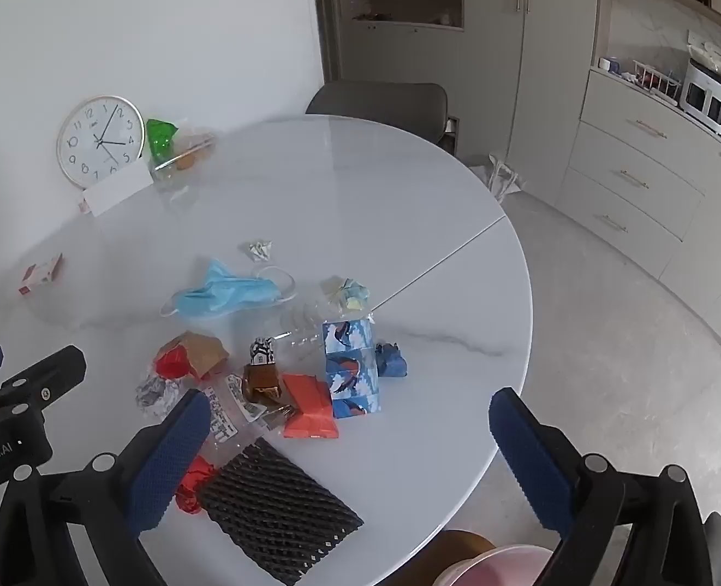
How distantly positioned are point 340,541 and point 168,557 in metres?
0.186

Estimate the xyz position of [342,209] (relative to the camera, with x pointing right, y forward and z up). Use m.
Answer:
(-0.031, 0.574, 0.145)

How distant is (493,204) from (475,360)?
1.098 ft

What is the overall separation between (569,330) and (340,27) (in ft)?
8.770

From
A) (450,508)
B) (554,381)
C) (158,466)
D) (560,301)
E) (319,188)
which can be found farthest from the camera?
(560,301)

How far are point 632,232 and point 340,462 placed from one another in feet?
6.306

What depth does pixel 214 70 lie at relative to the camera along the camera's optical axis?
0.732 m

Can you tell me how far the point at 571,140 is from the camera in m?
1.414

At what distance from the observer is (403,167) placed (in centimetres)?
66.7

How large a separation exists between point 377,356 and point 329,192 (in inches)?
14.75

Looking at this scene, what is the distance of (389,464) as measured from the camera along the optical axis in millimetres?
297

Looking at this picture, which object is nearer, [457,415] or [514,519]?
[457,415]

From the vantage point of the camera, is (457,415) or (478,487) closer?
(457,415)

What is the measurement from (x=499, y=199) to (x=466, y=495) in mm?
1878

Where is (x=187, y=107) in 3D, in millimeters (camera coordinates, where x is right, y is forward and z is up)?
(-480, 753, 524)

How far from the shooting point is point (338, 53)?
2.297 meters

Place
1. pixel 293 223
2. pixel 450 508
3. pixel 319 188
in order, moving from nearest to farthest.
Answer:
1. pixel 450 508
2. pixel 293 223
3. pixel 319 188

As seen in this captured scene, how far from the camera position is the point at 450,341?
1.273 ft

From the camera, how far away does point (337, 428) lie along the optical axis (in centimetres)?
31.9

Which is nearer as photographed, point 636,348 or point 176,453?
point 176,453

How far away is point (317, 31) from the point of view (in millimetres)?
849

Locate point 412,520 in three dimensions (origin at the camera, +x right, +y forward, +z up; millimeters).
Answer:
(50, 258, -209)

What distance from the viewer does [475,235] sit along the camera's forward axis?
1.688ft
